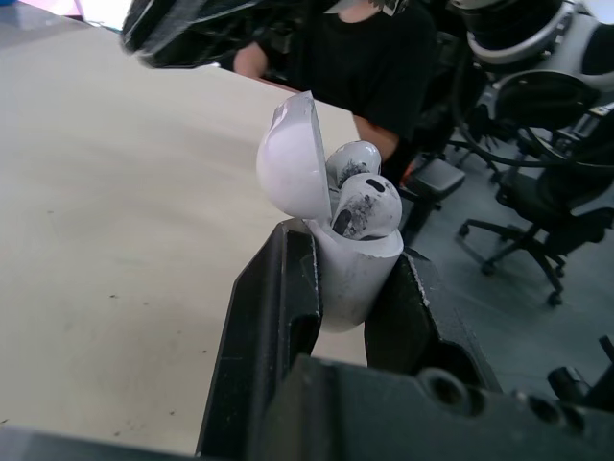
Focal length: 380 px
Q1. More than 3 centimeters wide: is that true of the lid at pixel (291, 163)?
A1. No

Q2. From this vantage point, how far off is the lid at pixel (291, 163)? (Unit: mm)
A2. 69 millimeters from the camera.

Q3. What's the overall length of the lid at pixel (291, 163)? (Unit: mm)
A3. I make the lid at pixel (291, 163) about 24 millimeters.

